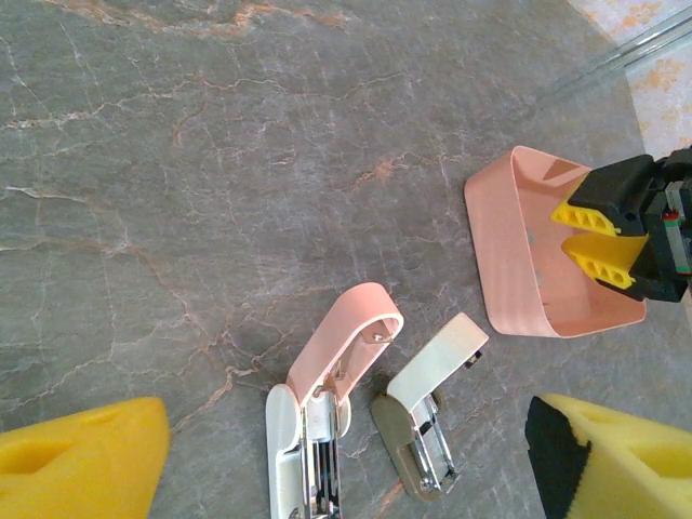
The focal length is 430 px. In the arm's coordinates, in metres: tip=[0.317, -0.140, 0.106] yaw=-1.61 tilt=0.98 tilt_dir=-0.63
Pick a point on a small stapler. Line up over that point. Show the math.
Small stapler: at (404, 413)
Going straight down, the gripper lands at: (192, 409)
Gap right in the picture ≈ 0.090 m
Gap up in the picture ≈ -0.002 m
Picture right, in the arm's axes = (cos(yaw), sin(yaw)) = (cos(-1.61), sin(-1.61)) = (-0.039, -0.999)
Picture up, in the arm's axes = (-sin(yaw), cos(yaw)) = (0.999, -0.039)
Move = gap right × picture right + gap up × picture up = 0.090 × (-0.039, -0.999) + (-0.002) × (0.999, -0.039) = (-0.006, -0.090) m
New position = tip + move = (0.317, -0.140) + (-0.006, -0.090) = (0.311, -0.230) m
Distance to move = √((-0.006)² + (-0.090)²) = 0.090 m
Lined up before the move (within 0.02 m)? 0.090 ≥ 0.02, so no
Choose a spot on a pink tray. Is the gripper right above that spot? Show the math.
Pink tray: at (527, 243)
Going straight down, the gripper lands at: (192, 409)
Gap right in the picture ≈ 0.179 m
Gap up in the picture ≈ 0.094 m
Picture right, in the arm's axes = (cos(yaw), sin(yaw)) = (cos(-1.61), sin(-1.61)) = (-0.039, -0.999)
Picture up, in the arm's axes = (-sin(yaw), cos(yaw)) = (0.999, -0.039)
Move = gap right × picture right + gap up × picture up = 0.179 × (-0.039, -0.999) + 0.094 × (0.999, -0.039) = (0.087, -0.182) m
New position = tip + move = (0.317, -0.140) + (0.087, -0.182) = (0.404, -0.322) m
Distance to move = √(0.087² + (-0.182)²) = 0.202 m
Lined up (within 0.02 m)? 0.202 ≥ 0.02, so no
